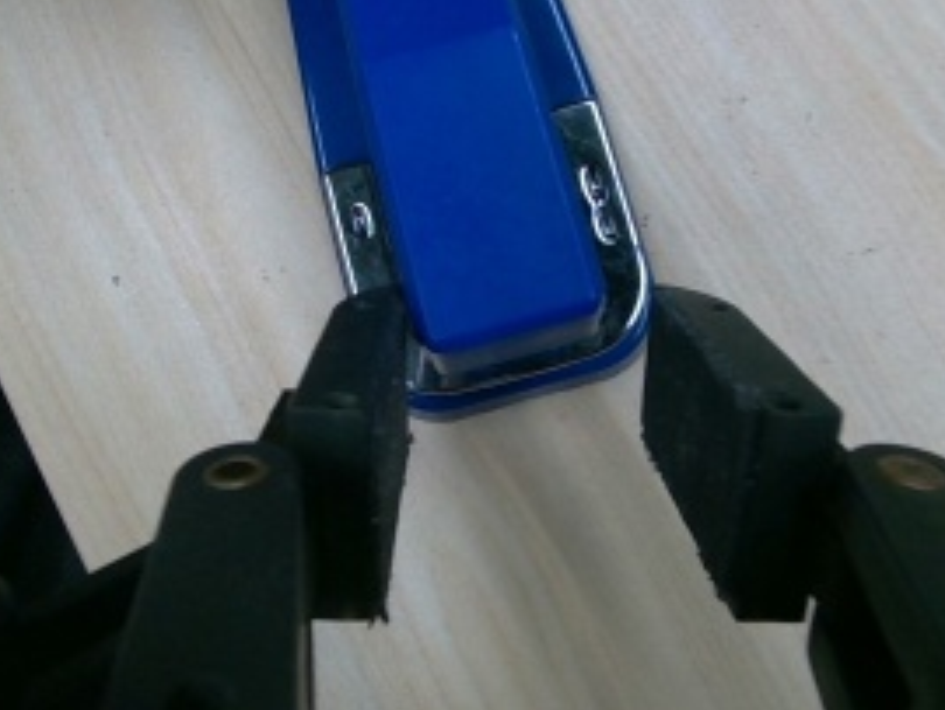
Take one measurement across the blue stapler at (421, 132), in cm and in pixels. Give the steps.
Actual span ≈ 5.5 cm
Opposite edges: (321, 161), (590, 84)
Apparent span = √((590 - 321)² + (161 - 84)²) = 280 px
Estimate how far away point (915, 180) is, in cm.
15.1
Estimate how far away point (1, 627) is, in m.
0.057
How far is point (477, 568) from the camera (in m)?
0.148
